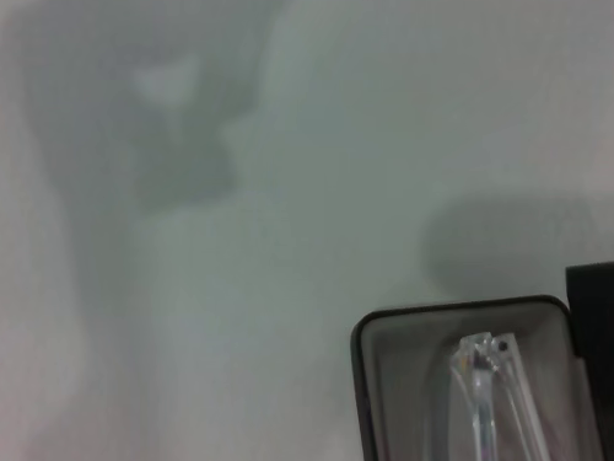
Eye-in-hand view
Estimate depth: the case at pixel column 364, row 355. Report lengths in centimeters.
Around 23.1 centimeters.
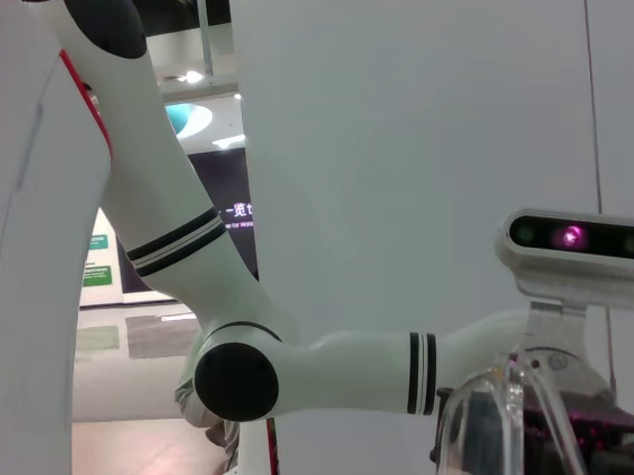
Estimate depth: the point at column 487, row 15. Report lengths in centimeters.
Around 72.5 centimeters.
